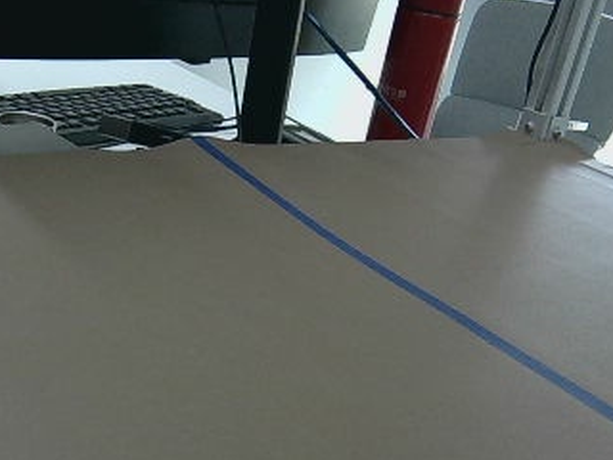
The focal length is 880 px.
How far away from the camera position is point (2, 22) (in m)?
0.650

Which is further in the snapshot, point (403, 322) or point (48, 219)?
point (48, 219)

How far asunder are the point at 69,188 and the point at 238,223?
0.341 feet

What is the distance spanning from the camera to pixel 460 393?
1.275 ft

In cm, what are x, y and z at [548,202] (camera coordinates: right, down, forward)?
(18.3, -2.0, 69.7)

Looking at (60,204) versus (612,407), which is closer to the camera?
(612,407)

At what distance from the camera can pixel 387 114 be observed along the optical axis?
2.996 feet

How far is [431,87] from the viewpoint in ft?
3.045

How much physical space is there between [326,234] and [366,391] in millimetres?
178

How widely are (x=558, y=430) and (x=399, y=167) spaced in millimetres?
360

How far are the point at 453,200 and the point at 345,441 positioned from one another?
0.349m

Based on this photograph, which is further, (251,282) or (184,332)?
(251,282)

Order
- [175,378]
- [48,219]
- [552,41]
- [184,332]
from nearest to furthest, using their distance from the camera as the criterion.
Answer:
1. [175,378]
2. [184,332]
3. [48,219]
4. [552,41]

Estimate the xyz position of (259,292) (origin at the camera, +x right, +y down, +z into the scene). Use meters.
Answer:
(-0.024, 0.031, 0.444)

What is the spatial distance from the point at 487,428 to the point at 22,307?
20.5cm

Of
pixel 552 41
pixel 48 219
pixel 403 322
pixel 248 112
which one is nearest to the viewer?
pixel 403 322

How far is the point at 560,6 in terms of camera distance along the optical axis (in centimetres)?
87.8

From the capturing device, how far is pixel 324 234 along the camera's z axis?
0.537 meters

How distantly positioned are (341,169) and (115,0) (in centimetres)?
23.0

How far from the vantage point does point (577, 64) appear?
883mm

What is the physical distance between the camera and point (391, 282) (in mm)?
489

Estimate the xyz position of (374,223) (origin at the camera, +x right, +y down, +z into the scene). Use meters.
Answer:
(0.043, -0.004, 0.574)

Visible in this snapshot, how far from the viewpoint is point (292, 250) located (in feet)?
1.654
